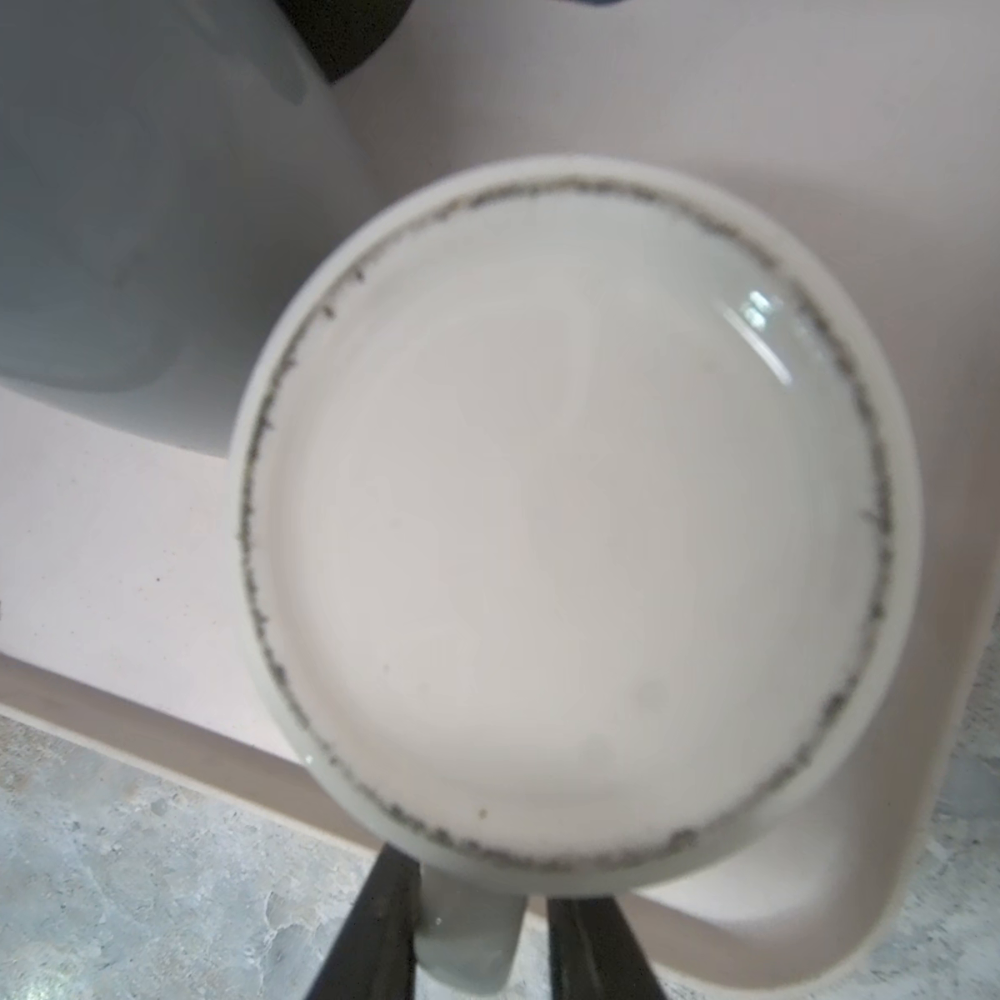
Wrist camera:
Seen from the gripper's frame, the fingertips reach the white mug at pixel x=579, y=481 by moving 0.01 metres right, 0.06 metres up and 0.00 metres back.
